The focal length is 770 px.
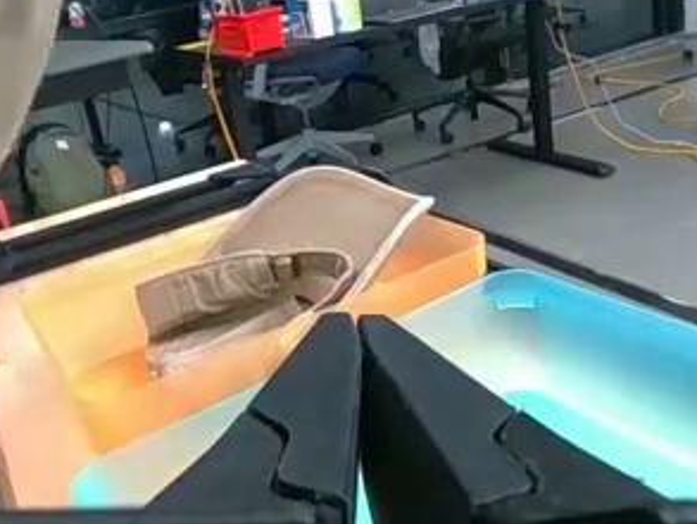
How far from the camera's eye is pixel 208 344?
0.484 metres

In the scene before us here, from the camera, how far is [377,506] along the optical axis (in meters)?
0.094

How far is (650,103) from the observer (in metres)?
4.380

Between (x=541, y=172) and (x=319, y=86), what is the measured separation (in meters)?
1.117

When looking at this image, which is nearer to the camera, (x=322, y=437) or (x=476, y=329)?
(x=322, y=437)

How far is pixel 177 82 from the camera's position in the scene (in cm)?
366.2

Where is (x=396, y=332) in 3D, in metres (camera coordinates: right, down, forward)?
(0.006, 0.009, 0.100)

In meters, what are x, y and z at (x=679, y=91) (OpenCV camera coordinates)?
(1.881, -0.976, 4.490)

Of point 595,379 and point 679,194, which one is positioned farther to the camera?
point 679,194

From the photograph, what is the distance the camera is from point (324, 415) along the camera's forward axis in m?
0.075

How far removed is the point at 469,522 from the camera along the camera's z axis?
6.3 cm

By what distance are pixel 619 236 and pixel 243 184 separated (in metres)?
2.380

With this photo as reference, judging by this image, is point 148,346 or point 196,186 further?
point 196,186

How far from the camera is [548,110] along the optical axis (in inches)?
143.95

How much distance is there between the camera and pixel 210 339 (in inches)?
20.20

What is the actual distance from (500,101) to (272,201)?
3977 mm

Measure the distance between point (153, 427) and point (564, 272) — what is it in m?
2.545

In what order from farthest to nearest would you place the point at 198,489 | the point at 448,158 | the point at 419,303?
the point at 448,158 → the point at 419,303 → the point at 198,489

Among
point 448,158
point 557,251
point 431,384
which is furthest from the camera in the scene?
point 448,158

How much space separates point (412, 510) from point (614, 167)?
3760mm

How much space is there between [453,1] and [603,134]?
128.6 cm

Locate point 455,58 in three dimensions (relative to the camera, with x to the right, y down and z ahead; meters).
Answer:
(0.519, -0.995, 3.769)

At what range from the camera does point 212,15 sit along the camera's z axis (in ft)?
9.165
